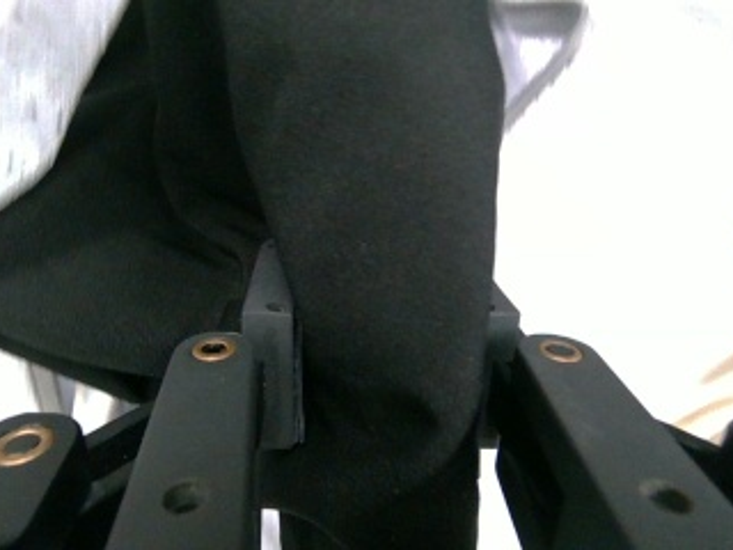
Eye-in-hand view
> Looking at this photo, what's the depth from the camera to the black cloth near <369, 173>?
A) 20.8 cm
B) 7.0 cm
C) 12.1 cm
B
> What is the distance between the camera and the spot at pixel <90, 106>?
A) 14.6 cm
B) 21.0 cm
A
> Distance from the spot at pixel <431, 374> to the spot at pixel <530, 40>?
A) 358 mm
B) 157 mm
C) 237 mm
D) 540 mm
B
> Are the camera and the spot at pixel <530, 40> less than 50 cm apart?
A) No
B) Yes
B
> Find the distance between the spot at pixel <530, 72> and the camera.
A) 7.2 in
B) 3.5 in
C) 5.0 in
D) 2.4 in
A
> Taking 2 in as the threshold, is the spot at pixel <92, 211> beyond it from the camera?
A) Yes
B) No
A
